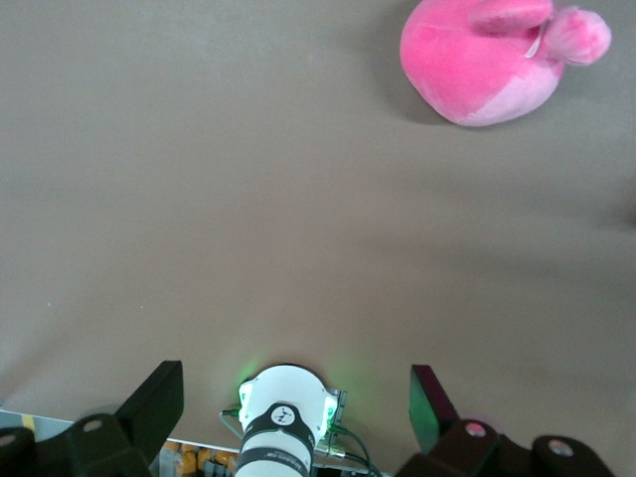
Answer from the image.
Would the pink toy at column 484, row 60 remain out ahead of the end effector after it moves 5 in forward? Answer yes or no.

yes

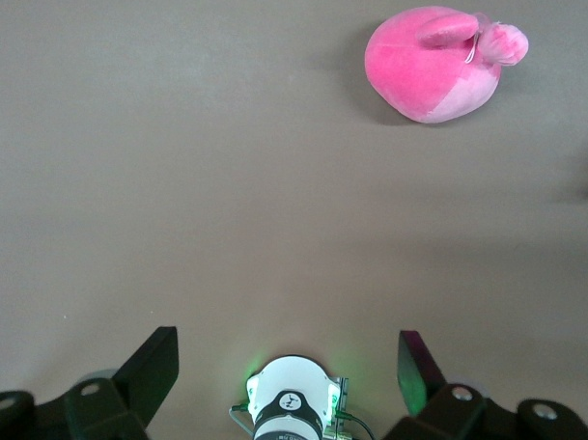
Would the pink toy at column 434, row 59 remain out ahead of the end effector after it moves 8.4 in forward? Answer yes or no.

yes

